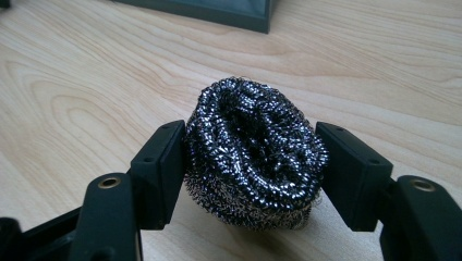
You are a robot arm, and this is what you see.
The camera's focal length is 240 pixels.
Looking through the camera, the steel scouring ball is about 3.0 inches away.
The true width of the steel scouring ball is 2.0 inches.
